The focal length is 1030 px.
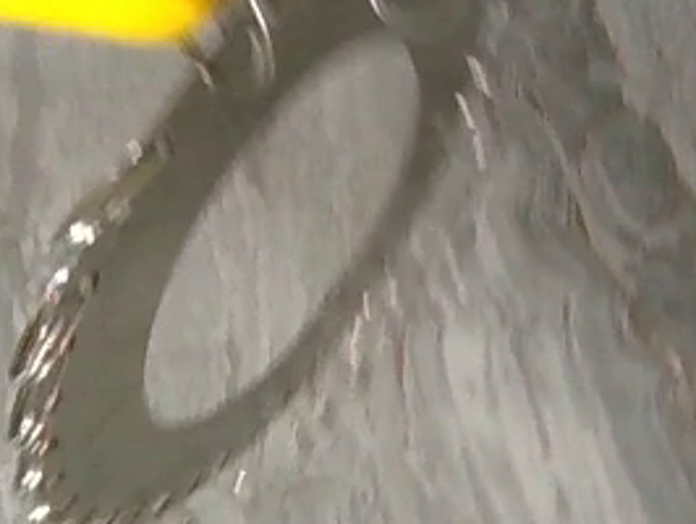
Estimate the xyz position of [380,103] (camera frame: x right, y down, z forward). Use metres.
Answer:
(0.012, -0.061, 0.396)

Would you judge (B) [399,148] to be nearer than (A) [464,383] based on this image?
No

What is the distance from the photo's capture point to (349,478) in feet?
1.08

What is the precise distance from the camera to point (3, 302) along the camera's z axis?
36.2 cm

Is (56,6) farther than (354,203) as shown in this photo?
No

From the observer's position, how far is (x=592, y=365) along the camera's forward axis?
34.3 centimetres

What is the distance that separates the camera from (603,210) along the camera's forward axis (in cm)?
36.9

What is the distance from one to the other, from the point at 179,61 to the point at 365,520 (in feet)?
0.65

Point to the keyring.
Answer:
[252, 231]

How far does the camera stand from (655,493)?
323 mm

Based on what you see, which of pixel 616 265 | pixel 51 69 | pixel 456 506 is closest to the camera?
pixel 456 506

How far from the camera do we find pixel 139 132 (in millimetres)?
395

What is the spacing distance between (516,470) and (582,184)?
0.354 ft

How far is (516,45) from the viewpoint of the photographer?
1.331 feet

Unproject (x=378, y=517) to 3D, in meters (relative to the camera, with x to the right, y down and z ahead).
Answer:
(0.009, 0.079, 0.322)

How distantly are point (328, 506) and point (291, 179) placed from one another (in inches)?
4.83

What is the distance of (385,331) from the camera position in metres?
0.35
